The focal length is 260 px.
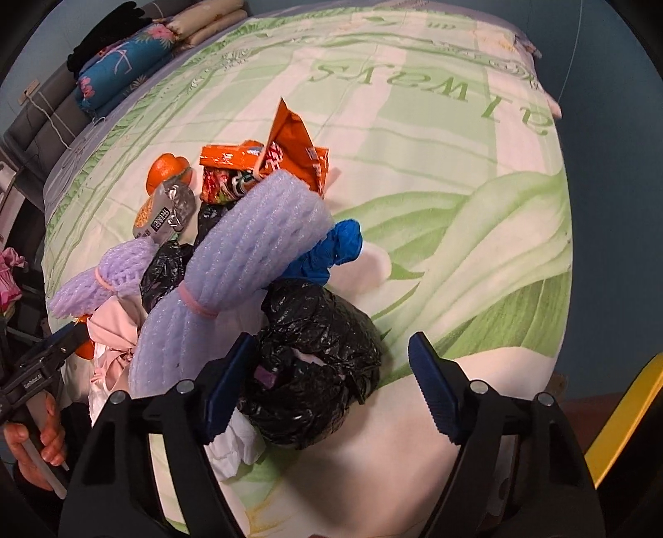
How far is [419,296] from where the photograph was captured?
0.15 meters

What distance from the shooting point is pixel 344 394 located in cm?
9.8

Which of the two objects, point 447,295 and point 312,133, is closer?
point 447,295

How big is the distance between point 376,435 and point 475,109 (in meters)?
0.31

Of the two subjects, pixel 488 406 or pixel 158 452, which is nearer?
pixel 488 406

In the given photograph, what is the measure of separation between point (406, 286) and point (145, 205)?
222 mm

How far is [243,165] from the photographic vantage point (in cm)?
17.1

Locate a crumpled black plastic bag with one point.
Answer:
(315,364)

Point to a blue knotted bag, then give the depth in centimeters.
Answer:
(336, 244), 12.4 centimeters

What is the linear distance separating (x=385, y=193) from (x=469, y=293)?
0.09 meters

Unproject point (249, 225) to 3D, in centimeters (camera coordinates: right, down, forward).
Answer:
(-3.5, -1.8, 10.1)

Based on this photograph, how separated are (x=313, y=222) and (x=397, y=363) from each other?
89mm

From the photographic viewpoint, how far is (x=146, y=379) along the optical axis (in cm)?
9.3

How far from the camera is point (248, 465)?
117mm

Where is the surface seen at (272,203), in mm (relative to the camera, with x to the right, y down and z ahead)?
(-25, -27, 102)

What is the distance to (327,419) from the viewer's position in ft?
0.30

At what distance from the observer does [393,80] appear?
248 millimetres

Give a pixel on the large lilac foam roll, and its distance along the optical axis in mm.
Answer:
(249,248), 102 mm

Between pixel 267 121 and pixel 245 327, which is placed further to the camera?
pixel 267 121

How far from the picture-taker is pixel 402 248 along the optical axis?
6.35 inches
